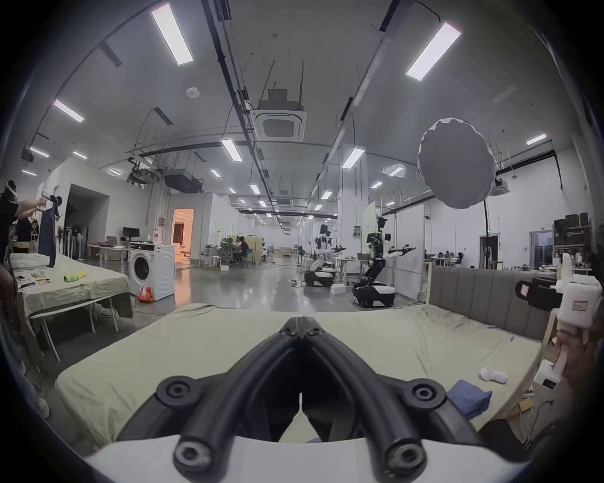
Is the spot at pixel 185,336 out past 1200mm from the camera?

no

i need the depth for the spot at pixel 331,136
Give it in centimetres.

That's 594.9cm.

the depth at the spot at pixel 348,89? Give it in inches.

The spot at pixel 348,89 sits about 142.5in away.

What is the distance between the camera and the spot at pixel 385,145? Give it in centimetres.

It's roughly 599.0cm from the lens.

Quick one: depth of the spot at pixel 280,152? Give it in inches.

Estimated at 284.5in.

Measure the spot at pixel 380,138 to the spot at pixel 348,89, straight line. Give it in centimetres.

My estimate is 263.4cm.

